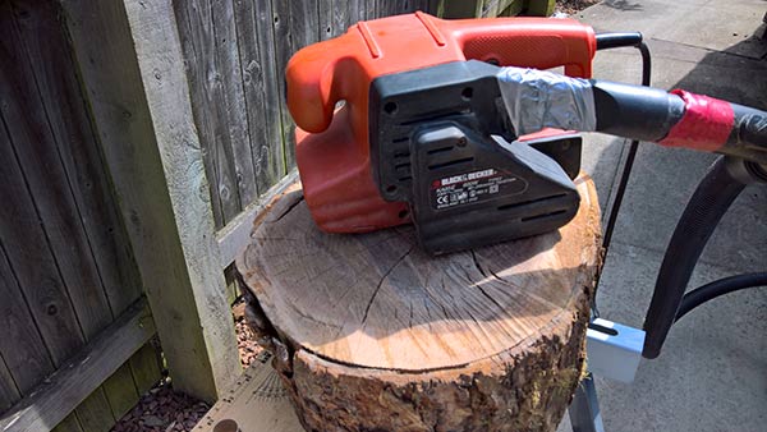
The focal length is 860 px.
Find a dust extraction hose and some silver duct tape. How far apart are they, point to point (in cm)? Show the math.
Dust extraction hose: at (688, 252), depth ~ 92.6 cm
Silver duct tape: at (546, 100), depth ~ 73.5 cm
Difference in the image plane ~ 23.3 cm
Depth difference = 92.6 - 73.5 = 19.1 cm
Distance = sqrt(difference in the image plane**2 + depth difference**2) = sqrt(23.3**2 + 19.1**2) = 30.1 cm
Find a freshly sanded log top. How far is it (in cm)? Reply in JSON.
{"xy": [413, 289], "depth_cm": 78.1}
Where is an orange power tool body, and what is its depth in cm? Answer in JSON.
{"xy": [391, 55], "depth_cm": 74.0}
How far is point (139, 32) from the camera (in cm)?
83.5
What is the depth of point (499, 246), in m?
0.82
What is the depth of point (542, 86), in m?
0.73
